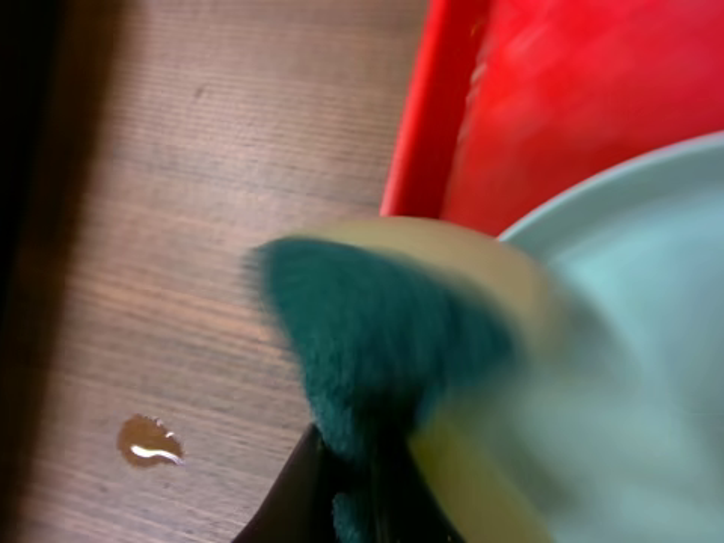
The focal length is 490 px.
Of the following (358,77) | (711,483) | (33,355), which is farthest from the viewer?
(33,355)

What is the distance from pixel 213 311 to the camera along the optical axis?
152 millimetres

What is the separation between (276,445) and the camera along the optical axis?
0.14m

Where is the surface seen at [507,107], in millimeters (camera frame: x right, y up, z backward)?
(39, 44, -131)

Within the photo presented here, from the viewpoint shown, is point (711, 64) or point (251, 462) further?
point (251, 462)

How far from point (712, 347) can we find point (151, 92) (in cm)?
17.6

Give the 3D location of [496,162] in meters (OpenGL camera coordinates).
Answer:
(0.036, 0.029, -0.131)

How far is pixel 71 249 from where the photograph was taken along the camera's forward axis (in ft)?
0.54

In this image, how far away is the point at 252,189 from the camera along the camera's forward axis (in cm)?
15.0

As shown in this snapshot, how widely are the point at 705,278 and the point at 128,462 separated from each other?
0.17 meters

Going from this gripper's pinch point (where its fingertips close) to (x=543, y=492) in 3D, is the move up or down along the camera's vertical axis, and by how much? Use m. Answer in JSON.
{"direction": "down", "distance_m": 0.021}

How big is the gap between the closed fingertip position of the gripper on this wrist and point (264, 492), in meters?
0.07

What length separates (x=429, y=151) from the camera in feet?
0.42

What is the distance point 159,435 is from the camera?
6.09 inches

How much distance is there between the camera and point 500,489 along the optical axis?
4.84 inches

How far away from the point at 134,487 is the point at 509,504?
116mm

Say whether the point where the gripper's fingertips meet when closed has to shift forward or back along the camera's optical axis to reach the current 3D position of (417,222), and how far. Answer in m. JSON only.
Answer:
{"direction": "forward", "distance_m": 0.028}

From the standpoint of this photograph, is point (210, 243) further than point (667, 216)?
Yes

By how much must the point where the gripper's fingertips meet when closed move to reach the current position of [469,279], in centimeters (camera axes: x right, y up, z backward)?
(2.8, 3.2, -2.2)

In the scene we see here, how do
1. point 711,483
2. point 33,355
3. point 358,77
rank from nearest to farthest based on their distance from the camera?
point 711,483 → point 358,77 → point 33,355

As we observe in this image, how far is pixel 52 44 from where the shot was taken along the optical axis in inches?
6.53

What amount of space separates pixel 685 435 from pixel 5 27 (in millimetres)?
219

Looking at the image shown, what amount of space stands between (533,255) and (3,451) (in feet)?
0.61

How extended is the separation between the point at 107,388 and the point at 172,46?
0.375 feet

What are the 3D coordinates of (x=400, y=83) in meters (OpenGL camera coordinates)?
(0.011, 0.054, -0.140)

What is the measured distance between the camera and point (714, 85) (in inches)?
4.70
